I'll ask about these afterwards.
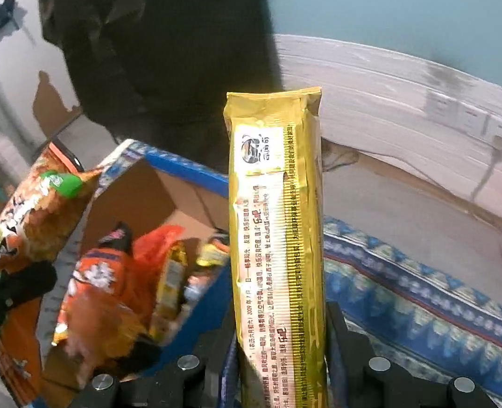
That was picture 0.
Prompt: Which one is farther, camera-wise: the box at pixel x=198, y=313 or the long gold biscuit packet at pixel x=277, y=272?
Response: the box

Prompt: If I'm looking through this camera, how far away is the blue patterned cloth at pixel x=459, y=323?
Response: 21.9 centimeters

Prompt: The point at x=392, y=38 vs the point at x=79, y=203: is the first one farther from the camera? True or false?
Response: true

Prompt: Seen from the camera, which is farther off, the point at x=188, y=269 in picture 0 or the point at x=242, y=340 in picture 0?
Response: the point at x=188, y=269 in picture 0

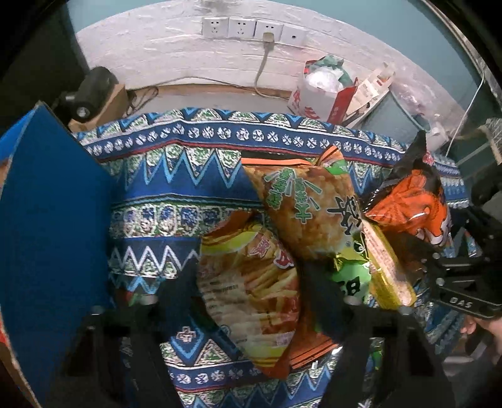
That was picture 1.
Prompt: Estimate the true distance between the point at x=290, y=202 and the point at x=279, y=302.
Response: 5.4 centimeters

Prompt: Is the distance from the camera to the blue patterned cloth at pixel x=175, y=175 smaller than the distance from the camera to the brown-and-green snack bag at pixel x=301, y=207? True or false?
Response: false

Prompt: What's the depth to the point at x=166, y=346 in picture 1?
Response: 10.7 centimeters

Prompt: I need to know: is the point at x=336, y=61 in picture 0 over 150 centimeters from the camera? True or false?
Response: false

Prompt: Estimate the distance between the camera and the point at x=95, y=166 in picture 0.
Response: 141.1 centimeters

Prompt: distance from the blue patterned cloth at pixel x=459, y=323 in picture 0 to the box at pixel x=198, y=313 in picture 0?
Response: 25.6 centimeters

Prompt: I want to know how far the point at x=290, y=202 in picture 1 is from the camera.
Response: 10.5 centimeters

